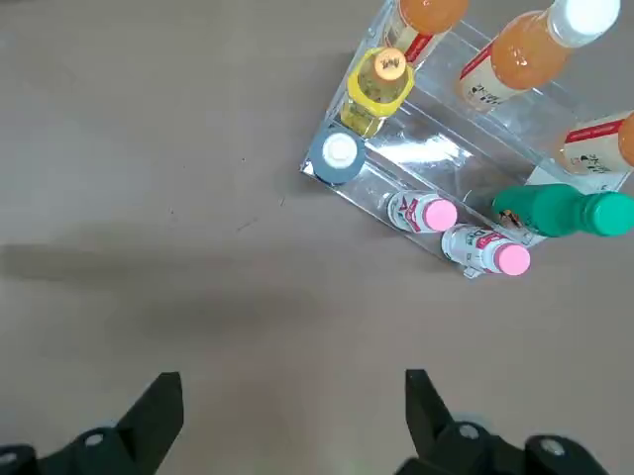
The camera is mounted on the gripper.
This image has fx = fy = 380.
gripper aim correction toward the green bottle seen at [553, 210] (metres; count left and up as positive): -0.276, 0.055
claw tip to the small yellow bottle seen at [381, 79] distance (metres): 0.282
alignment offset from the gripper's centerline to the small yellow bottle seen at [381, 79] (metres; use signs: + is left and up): -0.065, 0.176
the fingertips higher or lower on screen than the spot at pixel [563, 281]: lower
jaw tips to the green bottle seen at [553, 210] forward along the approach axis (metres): 0.289
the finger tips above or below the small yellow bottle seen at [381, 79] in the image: below
